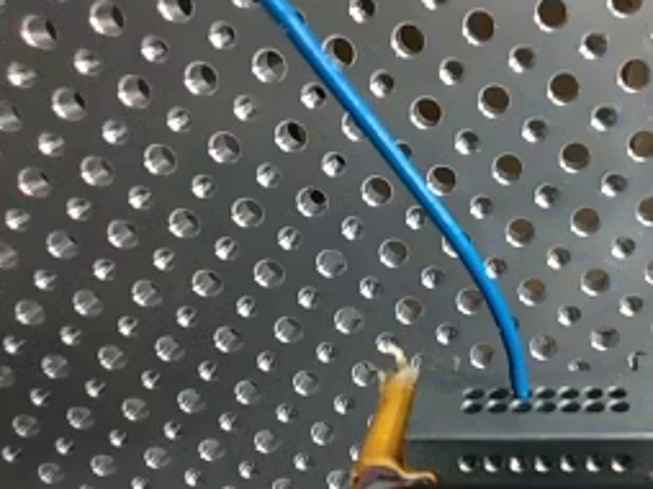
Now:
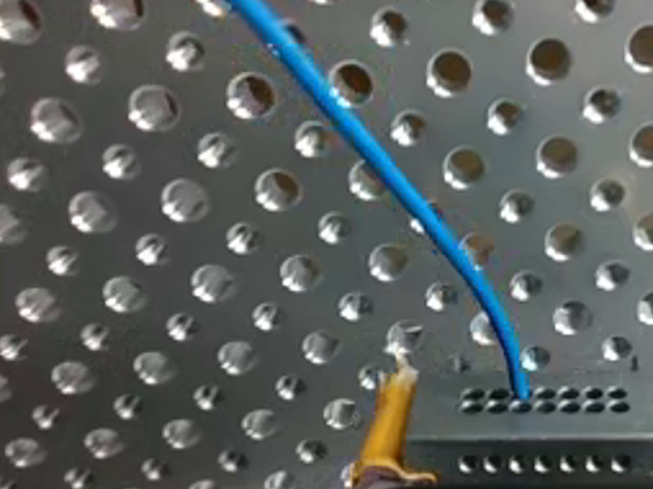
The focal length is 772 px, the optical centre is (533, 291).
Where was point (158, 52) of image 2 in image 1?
[317, 165]
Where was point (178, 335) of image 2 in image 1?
[322, 359]
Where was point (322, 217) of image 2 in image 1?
[423, 270]
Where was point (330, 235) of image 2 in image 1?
[428, 283]
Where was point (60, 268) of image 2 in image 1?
[245, 313]
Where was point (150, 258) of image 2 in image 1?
[306, 303]
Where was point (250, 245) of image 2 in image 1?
[374, 292]
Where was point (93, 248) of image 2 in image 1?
[268, 297]
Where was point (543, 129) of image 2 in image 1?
[575, 203]
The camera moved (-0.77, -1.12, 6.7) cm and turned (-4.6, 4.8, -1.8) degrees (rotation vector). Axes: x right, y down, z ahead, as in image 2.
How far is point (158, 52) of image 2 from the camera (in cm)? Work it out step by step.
In image 1: (317, 165)
Lens distortion: small
Without the rotation = (317, 165) rotated by (4.6, -4.8, 1.8) degrees = (246, 88)
Disparity in x = 246 - 158 = 88 px
Pixels from centre = 246 - 533 = -287 px
Depth = (focal length * move right - pixels from centre * move ahead) / disparity = (772 * (-0.77) - (-287) * 6.7) / 88 = (-594.44 - (-1922.9)) / 88 = 1328.46 / 88 = 15.1 cm
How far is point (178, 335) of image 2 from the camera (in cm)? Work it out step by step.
In image 1: (322, 359)
Lens distortion: small
Without the rotation = (322, 359) rotated by (4.6, -4.8, 1.8) degrees = (250, 290)
Disparity in x = 250 - 178 = 72 px
Pixels from centre = 250 - 533 = -283 px
Depth = (focal length * move right - pixels from centre * move ahead) / disparity = (772 * (-0.77) - (-283) * 6.7) / 72 = (-594.44 - (-1896.1)) / 72 = 1301.66 / 72 = 18.1 cm
